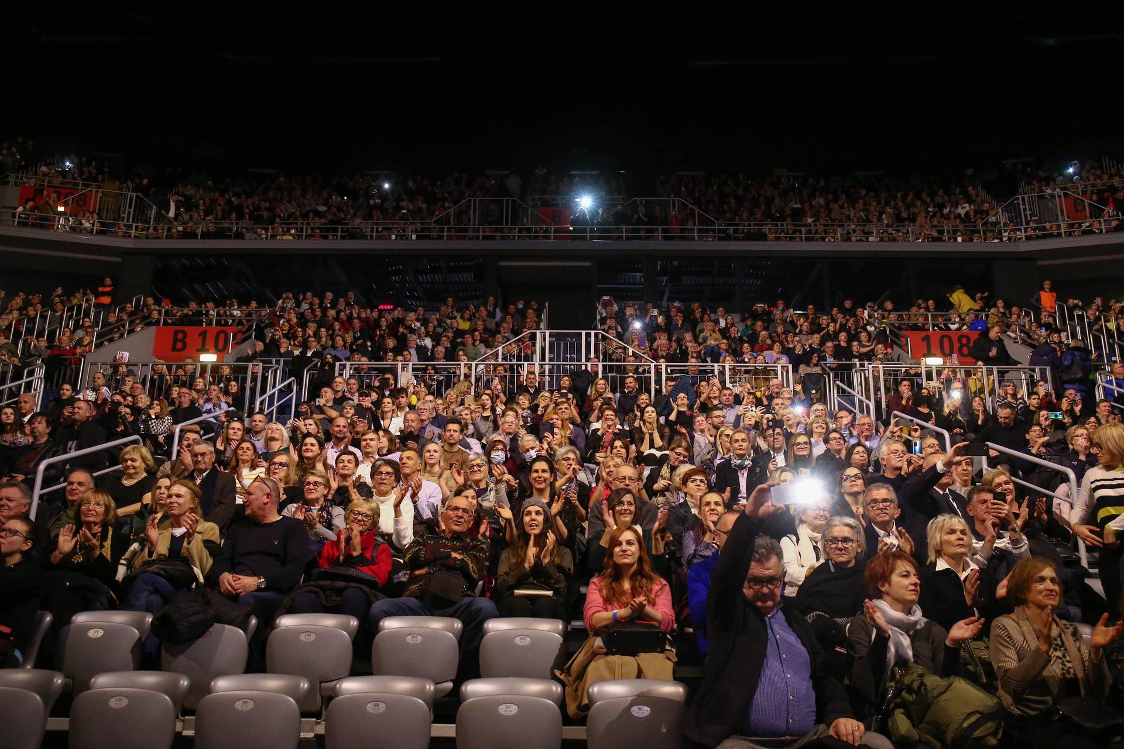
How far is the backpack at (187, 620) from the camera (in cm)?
391.4
